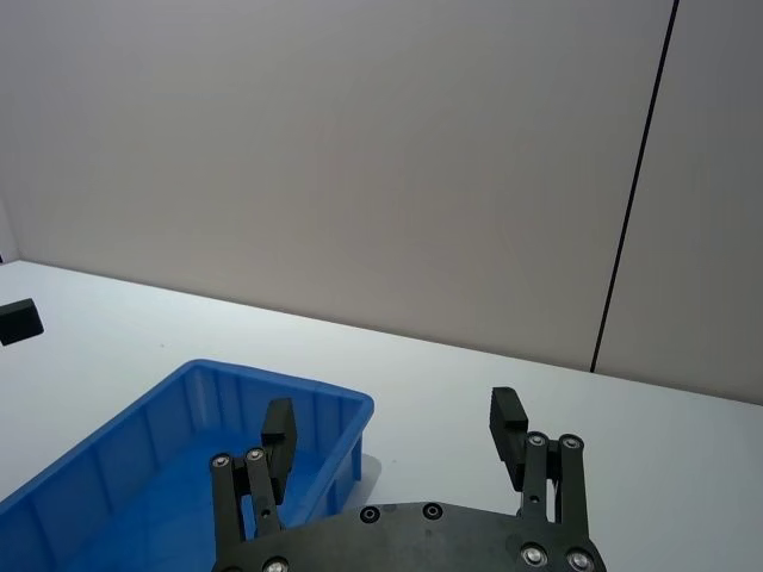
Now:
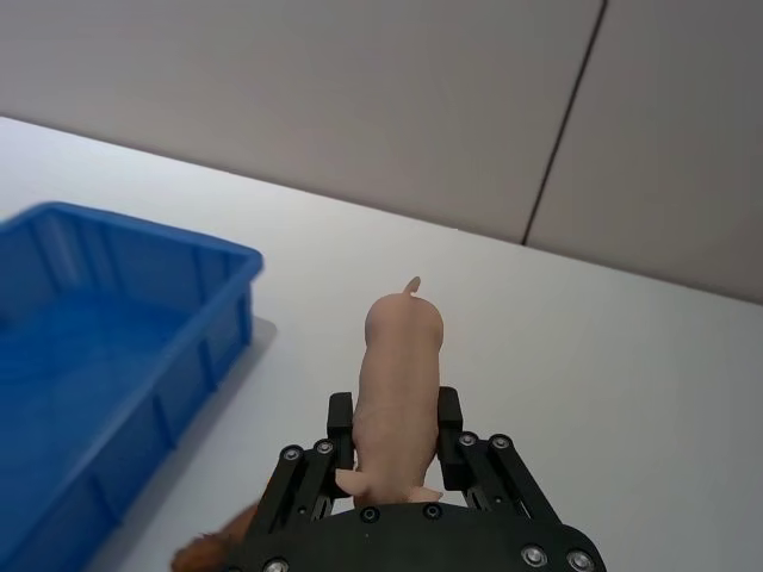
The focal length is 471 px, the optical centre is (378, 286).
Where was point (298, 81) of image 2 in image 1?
[379, 243]
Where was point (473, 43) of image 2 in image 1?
[528, 206]
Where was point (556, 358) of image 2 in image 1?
[646, 486]
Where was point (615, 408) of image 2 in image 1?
[719, 539]
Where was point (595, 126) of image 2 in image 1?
[646, 266]
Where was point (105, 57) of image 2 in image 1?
[220, 232]
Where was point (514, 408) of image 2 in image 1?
[615, 538]
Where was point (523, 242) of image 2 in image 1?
[592, 369]
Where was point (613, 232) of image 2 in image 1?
[679, 357]
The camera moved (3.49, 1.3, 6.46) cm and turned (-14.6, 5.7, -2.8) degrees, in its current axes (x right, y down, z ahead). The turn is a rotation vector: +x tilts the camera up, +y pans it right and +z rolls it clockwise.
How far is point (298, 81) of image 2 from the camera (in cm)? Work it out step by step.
Match in image 1: (379, 243)
Lens distortion: small
Without the rotation = (379, 243) rotated by (14.6, -5.7, 2.8) degrees = (336, 115)
Disparity in x = 336 - 298 = 38 px
Pixels from centre = 336 - 378 = -42 px
Depth = (focal length * move right - pixels from centre * move ahead) / disparity = (471 * 3.49 - (-42) * 6.46) / 38 = (1643.79 - (-271.32)) / 38 = 1915.11 / 38 = 50.4 cm
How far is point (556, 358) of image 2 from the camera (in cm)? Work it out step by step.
Match in image 1: (646, 486)
Lens distortion: small
Without the rotation = (646, 486) rotated by (14.6, -5.7, 2.8) degrees = (565, 360)
Disparity in x = 565 - 556 = 9 px, too small to triangulate
Depth: about 38.3 cm
